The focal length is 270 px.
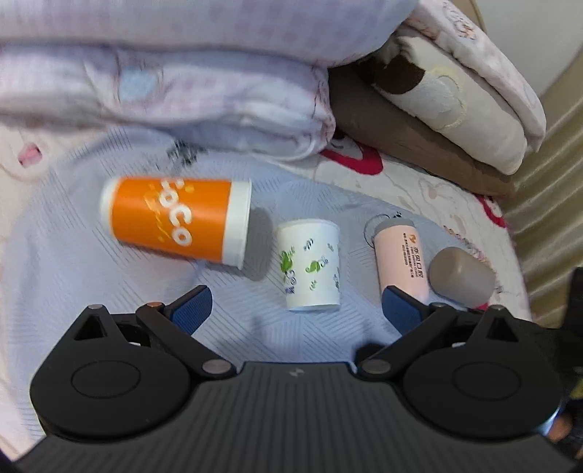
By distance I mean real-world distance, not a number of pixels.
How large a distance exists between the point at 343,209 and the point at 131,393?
0.352 meters

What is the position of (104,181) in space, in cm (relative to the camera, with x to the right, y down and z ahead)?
(-21.3, -4.9, 24.7)

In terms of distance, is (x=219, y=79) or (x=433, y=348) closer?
(x=433, y=348)

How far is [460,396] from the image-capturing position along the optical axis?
0.044 metres

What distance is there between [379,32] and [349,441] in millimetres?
347

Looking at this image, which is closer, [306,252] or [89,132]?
[306,252]

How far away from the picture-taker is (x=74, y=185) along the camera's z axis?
0.228m

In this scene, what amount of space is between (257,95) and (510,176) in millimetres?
732

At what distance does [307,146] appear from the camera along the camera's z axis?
1.214ft

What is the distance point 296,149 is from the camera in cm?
36.9

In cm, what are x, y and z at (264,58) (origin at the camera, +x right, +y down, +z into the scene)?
(-3.6, -20.2, 28.3)

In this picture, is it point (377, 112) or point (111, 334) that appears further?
point (377, 112)

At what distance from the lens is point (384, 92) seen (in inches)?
16.58

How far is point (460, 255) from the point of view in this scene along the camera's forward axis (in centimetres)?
33.4

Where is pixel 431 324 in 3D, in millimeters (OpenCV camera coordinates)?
(47, 34, 81)

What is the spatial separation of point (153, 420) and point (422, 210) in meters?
0.539

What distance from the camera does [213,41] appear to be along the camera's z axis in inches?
9.56

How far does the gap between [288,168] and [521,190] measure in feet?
3.735

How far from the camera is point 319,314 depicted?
0.280 m

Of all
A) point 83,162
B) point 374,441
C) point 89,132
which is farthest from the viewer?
point 89,132

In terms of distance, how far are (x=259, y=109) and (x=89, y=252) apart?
0.246 meters

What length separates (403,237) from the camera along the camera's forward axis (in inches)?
12.29

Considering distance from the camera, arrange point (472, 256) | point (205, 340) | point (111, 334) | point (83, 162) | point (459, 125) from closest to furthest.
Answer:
point (111, 334), point (205, 340), point (83, 162), point (472, 256), point (459, 125)
